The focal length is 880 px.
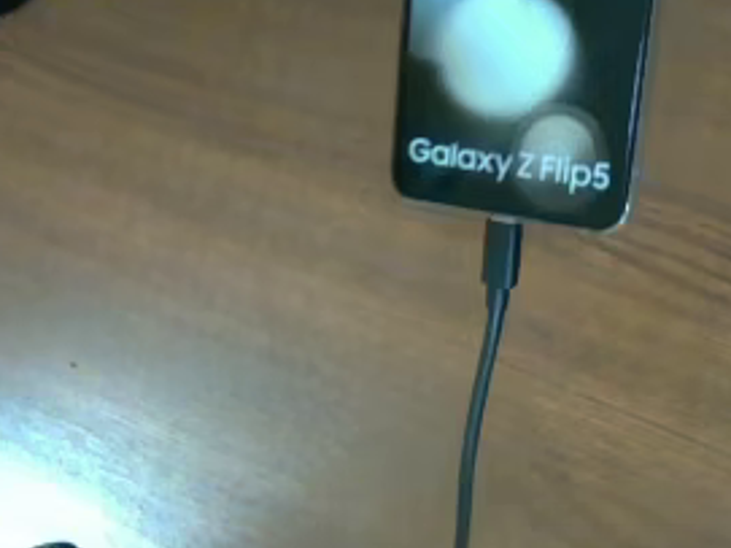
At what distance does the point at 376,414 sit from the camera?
1.551 feet

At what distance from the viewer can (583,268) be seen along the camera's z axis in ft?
1.456

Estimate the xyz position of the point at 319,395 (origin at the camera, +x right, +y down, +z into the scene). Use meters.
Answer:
(-0.023, 0.066, 0.489)

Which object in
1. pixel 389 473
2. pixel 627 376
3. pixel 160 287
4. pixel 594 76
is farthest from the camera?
pixel 160 287

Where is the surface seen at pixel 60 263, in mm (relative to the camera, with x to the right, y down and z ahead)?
(-183, -6, 576)

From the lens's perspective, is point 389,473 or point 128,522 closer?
point 389,473

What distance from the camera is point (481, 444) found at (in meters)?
0.447

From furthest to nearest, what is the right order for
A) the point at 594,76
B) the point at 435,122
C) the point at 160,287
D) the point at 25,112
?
the point at 25,112 → the point at 160,287 → the point at 435,122 → the point at 594,76

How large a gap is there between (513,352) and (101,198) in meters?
0.281

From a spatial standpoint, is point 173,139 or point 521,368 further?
point 173,139

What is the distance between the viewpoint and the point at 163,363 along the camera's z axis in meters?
0.532

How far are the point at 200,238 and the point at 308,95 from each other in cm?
10.5

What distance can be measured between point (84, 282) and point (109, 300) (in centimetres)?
2.2

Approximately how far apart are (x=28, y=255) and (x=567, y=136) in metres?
0.450

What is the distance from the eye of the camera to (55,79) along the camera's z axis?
611mm

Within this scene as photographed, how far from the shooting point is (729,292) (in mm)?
411

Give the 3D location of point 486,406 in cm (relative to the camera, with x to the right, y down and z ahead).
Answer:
(6.3, 6.8, 45.0)

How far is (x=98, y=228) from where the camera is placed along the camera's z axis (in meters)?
0.571

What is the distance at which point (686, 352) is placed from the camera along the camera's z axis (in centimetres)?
41.4

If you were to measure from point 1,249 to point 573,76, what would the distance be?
47.3cm

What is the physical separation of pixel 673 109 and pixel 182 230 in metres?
0.294

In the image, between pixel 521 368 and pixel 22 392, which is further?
pixel 22 392

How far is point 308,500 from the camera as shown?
478 mm
